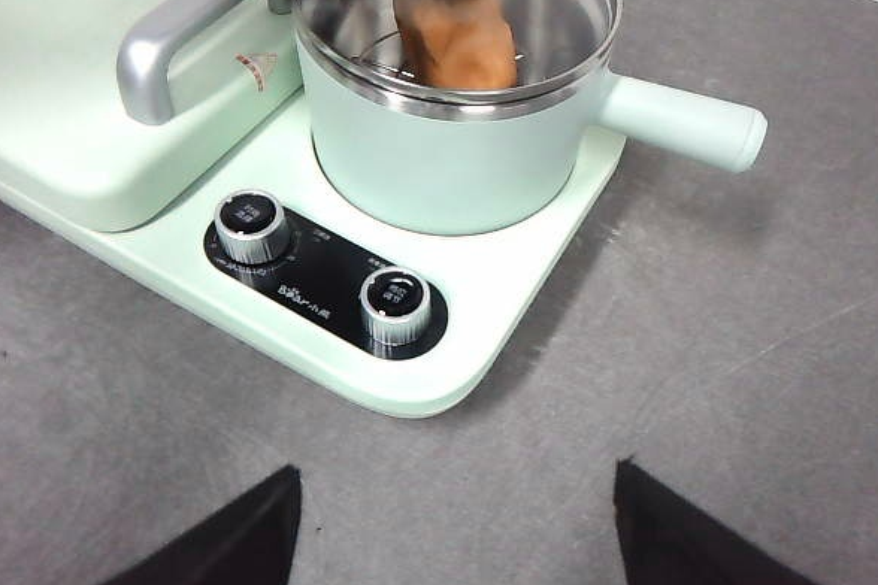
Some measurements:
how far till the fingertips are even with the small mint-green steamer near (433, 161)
The small mint-green steamer near (433, 161) is 8.4 inches ahead.
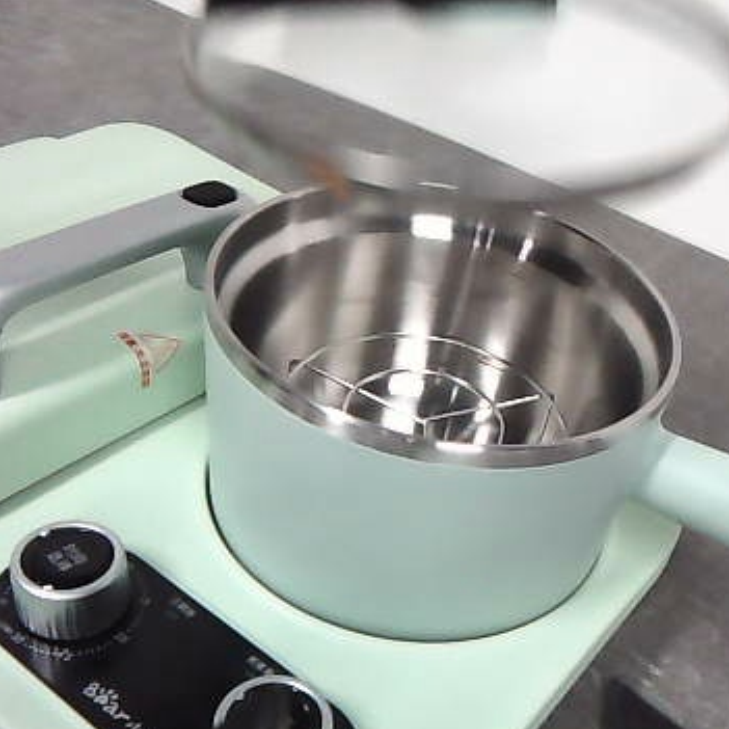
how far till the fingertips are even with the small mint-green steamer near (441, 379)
The small mint-green steamer near (441, 379) is 9.9 inches ahead.
